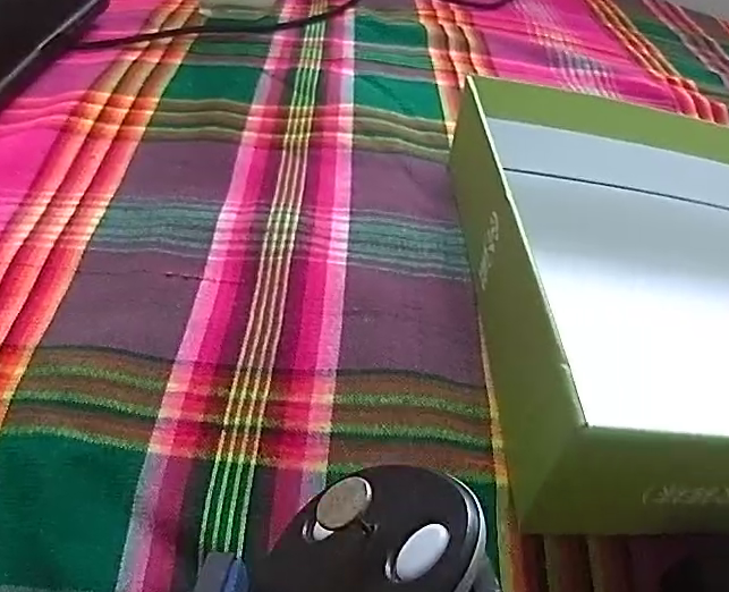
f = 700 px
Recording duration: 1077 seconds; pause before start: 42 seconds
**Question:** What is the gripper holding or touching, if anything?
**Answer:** No gripper holding anything is visible

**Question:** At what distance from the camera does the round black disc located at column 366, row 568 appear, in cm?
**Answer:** 10.1 centimetres

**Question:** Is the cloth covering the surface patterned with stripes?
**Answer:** Yes, it is striped

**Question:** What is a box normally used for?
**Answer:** Storing or packaging things

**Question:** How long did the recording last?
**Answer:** The recording lasted 1077 seconds.

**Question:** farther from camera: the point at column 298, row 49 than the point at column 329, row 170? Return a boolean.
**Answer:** True

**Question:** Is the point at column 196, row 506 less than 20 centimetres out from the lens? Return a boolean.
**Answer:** True

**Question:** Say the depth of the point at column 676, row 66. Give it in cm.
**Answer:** 38.7 centimetres

